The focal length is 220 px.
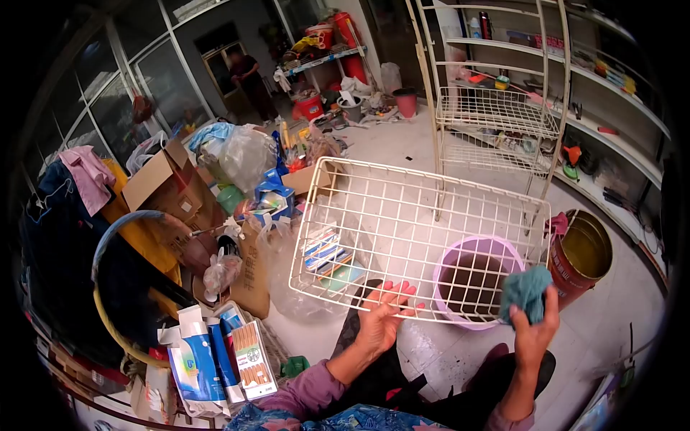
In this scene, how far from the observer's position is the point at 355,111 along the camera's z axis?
2.08 metres

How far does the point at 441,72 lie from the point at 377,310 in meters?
1.64

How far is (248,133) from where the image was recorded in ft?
4.08

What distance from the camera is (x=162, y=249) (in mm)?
1147

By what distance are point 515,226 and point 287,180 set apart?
4.017 feet

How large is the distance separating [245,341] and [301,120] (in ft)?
8.78

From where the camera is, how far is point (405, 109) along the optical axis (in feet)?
6.40

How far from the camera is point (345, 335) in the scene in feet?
1.38

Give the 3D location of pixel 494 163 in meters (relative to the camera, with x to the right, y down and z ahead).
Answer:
(0.634, -0.190, 0.744)

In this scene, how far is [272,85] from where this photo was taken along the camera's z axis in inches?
184.91

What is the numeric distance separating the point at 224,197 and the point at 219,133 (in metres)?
0.51

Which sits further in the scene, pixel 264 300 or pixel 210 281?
pixel 264 300

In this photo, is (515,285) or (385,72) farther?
(385,72)

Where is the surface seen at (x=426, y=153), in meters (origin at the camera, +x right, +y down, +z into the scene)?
(0.616, -0.403, 1.487)

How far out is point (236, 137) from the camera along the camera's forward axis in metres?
1.22

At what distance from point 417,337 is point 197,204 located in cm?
132.2

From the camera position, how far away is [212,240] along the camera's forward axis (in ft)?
3.29

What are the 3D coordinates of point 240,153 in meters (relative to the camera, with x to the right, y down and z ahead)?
(-0.633, -0.349, 1.243)

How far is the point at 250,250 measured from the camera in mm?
1107

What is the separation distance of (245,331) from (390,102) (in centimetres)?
238.1

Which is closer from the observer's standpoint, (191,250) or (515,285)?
(515,285)

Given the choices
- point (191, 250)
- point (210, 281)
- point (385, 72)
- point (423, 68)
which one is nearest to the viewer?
point (423, 68)

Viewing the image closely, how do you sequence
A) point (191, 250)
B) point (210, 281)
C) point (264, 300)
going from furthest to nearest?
point (264, 300) → point (191, 250) → point (210, 281)
